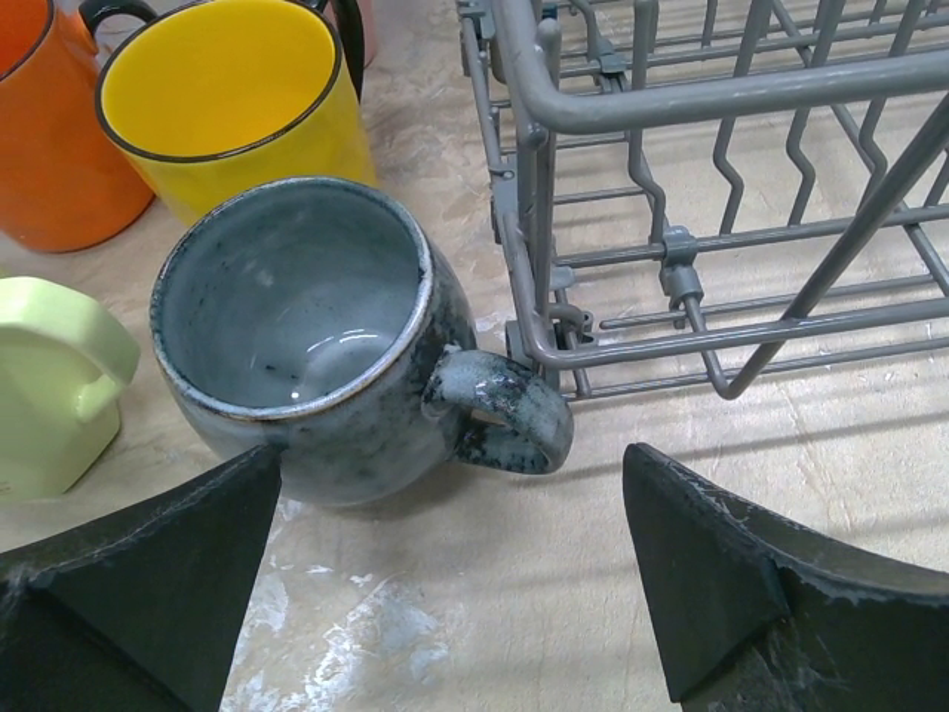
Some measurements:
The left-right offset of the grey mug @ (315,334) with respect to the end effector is 5 centimeters to the left.
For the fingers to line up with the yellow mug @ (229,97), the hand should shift 10 centimeters to the left.
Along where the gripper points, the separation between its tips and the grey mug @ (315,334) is 7 centimeters.
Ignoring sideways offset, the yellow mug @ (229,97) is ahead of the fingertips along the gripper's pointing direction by 17 centimeters.
